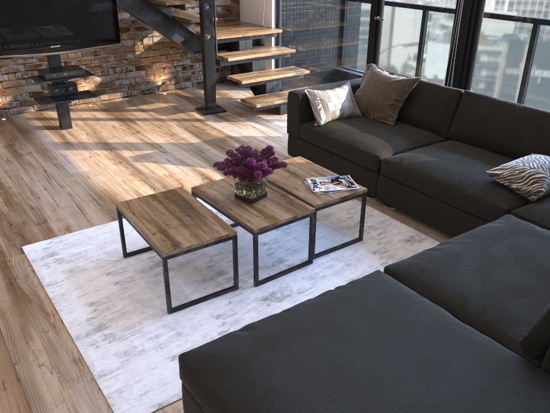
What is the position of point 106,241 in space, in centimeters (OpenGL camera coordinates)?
(-103, -22, -329)

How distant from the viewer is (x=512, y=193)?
3.10m

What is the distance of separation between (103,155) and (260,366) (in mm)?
3319

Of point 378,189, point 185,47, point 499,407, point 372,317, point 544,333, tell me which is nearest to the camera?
point 499,407

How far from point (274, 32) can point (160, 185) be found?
2.88 m

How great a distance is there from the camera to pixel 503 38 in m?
4.12

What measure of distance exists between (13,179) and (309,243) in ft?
8.32

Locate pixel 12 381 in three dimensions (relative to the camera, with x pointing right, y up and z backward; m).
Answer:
(-1.17, -0.78, -2.39)

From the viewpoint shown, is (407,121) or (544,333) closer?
(544,333)

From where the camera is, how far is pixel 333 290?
2.26 metres

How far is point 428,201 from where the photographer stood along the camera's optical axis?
11.1 ft

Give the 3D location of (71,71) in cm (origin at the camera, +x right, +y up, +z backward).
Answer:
(-182, 121, -484)

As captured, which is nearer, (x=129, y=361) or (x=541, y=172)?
(x=129, y=361)

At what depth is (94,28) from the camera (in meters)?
4.95

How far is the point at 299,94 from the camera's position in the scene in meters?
4.24

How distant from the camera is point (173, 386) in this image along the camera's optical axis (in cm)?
223

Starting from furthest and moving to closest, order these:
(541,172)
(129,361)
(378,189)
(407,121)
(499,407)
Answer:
1. (407,121)
2. (378,189)
3. (541,172)
4. (129,361)
5. (499,407)

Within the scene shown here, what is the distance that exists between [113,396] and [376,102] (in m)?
2.99

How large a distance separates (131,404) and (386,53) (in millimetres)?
4048

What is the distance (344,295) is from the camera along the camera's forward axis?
220cm

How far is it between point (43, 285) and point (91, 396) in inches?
36.1

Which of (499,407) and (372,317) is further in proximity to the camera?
(372,317)

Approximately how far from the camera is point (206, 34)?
5.46m
